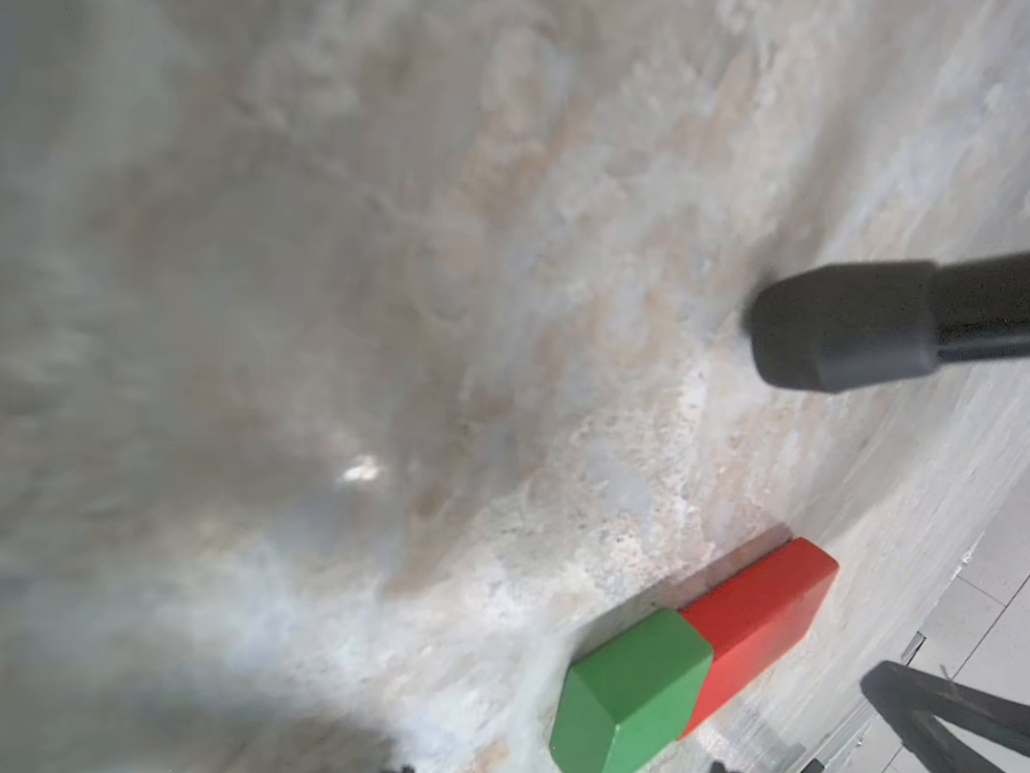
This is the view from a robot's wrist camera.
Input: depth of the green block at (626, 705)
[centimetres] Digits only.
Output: 11.2
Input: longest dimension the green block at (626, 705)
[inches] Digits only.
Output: 1.6
